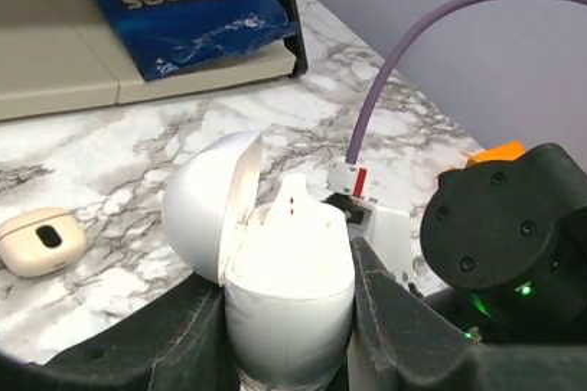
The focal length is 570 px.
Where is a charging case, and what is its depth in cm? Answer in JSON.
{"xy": [290, 293], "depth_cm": 9.5}
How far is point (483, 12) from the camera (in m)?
0.800
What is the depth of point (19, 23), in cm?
51.1
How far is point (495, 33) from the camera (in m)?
0.797
